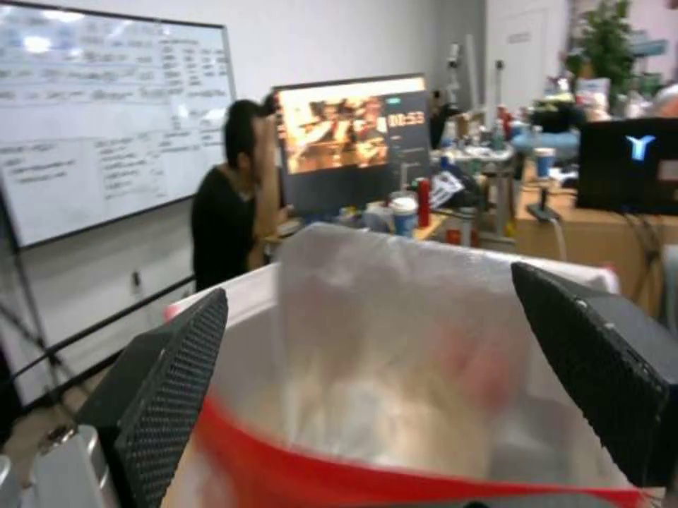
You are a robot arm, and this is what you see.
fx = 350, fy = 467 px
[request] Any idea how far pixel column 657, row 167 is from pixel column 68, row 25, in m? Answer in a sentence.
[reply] The distance from pixel column 657, row 167 to pixel column 68, row 25 is 2.75 m.
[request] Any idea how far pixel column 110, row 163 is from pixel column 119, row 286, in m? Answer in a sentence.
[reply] The distance from pixel column 110, row 163 to pixel column 119, row 286 is 0.69 m.
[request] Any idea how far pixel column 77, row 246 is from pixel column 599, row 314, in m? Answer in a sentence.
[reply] The distance from pixel column 77, row 246 to pixel column 599, row 314 is 2.75 m.
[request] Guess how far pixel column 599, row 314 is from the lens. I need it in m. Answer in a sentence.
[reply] Measured from the camera, pixel column 599, row 314 is 0.08 m away.
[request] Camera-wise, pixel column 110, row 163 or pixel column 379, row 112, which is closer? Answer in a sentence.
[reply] In the comparison between pixel column 110, row 163 and pixel column 379, row 112, the closer to the camera is pixel column 379, row 112.
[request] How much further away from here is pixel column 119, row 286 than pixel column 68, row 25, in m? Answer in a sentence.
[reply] Seen from the camera, pixel column 119, row 286 lies further off than pixel column 68, row 25 by about 0.56 m.
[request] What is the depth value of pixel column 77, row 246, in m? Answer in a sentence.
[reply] Seen from the camera, pixel column 77, row 246 lies at a depth of 2.22 m.
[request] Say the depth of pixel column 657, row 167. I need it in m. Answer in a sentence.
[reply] From where the picture was taken, pixel column 657, row 167 is about 1.16 m away.
